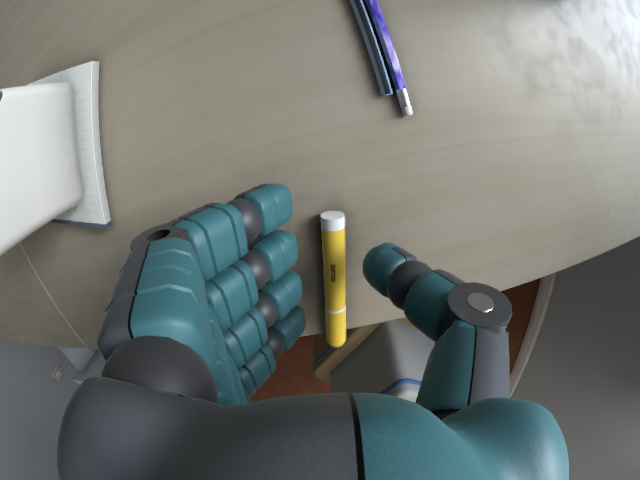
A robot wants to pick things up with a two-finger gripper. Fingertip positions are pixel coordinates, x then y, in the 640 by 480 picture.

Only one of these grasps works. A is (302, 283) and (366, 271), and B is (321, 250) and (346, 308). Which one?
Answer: A

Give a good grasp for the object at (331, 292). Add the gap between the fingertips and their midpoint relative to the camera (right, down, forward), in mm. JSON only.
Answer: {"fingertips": [[310, 285], [358, 283]], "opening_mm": 38, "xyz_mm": [11, 35, 218]}

